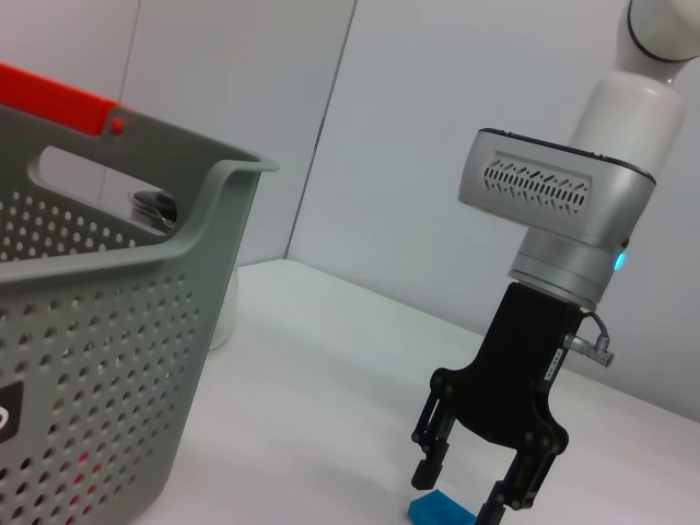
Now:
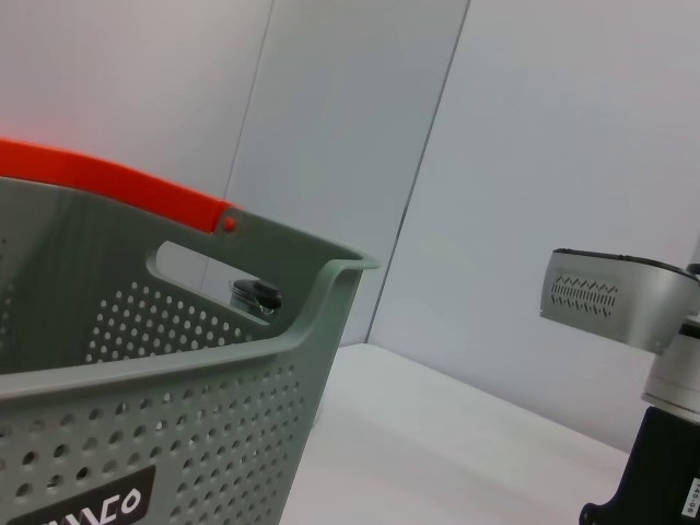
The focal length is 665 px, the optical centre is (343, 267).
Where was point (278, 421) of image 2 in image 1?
[170, 333]
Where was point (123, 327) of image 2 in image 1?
[6, 241]
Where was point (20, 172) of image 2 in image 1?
out of view
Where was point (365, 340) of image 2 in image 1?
[284, 256]
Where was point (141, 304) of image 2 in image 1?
[25, 216]
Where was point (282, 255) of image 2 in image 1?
[177, 159]
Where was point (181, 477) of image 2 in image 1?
[56, 393]
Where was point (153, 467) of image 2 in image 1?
[20, 383]
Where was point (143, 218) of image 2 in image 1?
[21, 119]
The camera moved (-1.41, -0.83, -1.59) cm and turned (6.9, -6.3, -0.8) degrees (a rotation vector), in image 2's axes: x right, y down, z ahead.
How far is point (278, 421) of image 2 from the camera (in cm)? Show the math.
In image 1: (170, 333)
Lens distortion: small
With the camera's turn undone = (170, 333) rotated by (-6.9, 6.3, 0.8) degrees = (242, 411)
Parallax in x = 242 - 278 = -36 px
Pixels from centre = 242 - 343 = -101 px
Depth = (focal length * move right - pixels from centre * move ahead) / parallax = (665 * (-1.41) - (-101) * (-1.59)) / (-36) = (-937.65 - 160.59) / (-36) = -1098.24 / (-36) = 30.5 cm
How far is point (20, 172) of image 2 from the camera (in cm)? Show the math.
In image 1: out of view, so can't triangulate
Depth by eye: about 43.0 cm
